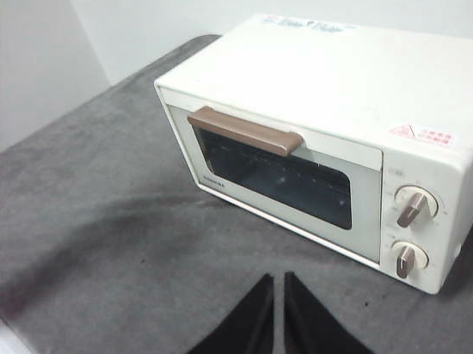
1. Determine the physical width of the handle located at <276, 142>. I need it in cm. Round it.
2 cm
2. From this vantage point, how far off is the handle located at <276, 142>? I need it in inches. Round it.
14 in
